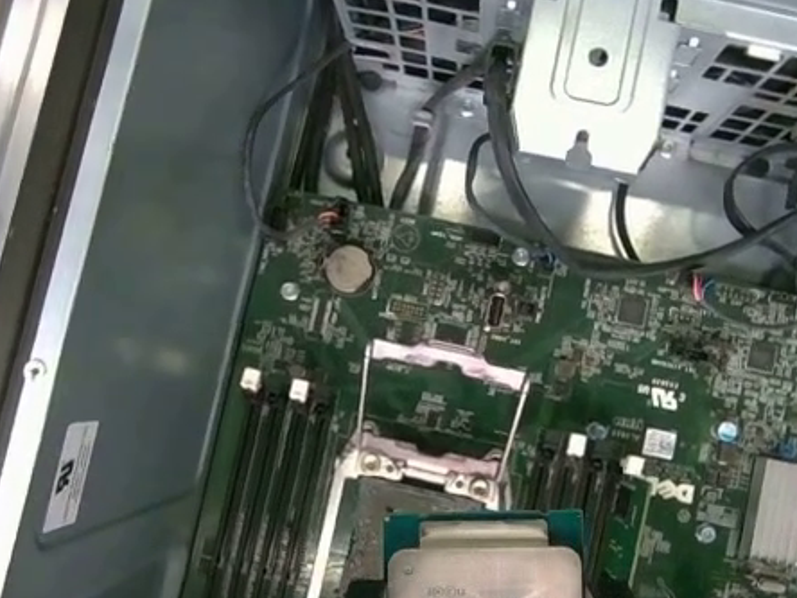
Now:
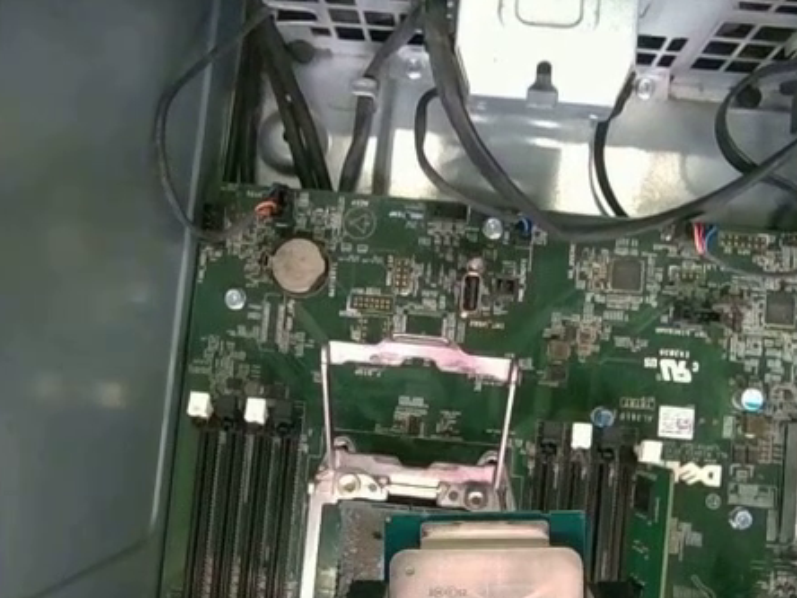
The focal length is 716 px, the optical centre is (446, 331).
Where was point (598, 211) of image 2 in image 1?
[614, 252]
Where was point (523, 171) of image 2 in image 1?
[551, 209]
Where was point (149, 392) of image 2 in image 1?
[208, 364]
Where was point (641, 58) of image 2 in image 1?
[667, 123]
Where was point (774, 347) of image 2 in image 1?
[752, 388]
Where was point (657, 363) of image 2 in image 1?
[649, 390]
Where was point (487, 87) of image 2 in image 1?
[533, 147]
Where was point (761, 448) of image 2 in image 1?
[731, 474]
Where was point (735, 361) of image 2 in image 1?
[716, 397]
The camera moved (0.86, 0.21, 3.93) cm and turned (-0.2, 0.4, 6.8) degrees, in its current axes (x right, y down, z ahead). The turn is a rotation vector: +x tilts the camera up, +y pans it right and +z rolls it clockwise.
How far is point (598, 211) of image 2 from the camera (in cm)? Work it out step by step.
Same point in image 1: (614, 252)
Lens distortion: small
Without the rotation = (614, 252) rotated by (0.2, -0.4, -6.8) degrees = (598, 231)
Disparity in y = 231 - 211 = 20 px
Pixels from centre = 231 - 331 = -100 px
Depth = (focal length * move down - pixels from centre * move ahead) / disparity = (716 * 0.21 - (-100) * 3.93) / 20 = (150.36 - (-393)) / 20 = 543.36 / 20 = 27.2 cm
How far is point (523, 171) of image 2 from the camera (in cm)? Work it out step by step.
Same point in image 1: (551, 209)
Lens distortion: small
Without the rotation = (551, 209) rotated by (0.2, -0.4, -6.8) degrees = (531, 195)
Disparity in y = 195 - 171 = 24 px
Pixels from centre = 195 - 331 = -136 px
Depth = (focal length * move down - pixels from centre * move ahead) / disparity = (716 * 0.21 - (-136) * 3.93) / 24 = (150.36 - (-534.48)) / 24 = 684.84 / 24 = 28.5 cm
